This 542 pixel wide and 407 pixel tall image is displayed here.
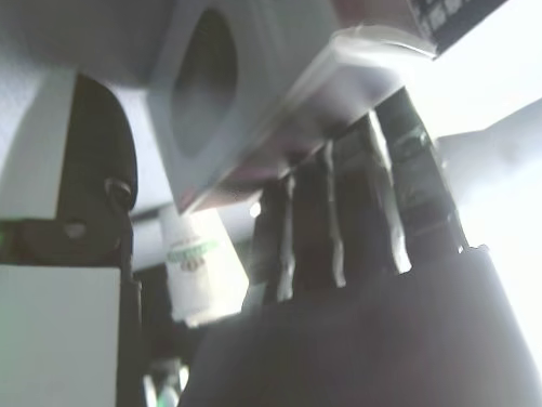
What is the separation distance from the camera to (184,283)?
380 mm

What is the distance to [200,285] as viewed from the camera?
0.375m

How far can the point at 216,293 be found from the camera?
37.4 cm

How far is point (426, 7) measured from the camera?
0.550 ft

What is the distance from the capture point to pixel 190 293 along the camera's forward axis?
375mm
